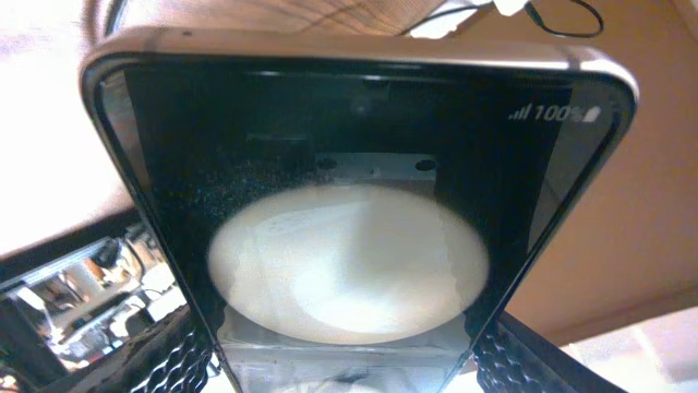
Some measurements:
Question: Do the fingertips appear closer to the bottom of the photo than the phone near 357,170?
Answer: Yes

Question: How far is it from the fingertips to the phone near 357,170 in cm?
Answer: Approximately 5.0 cm

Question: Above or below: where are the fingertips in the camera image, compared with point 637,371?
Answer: Above

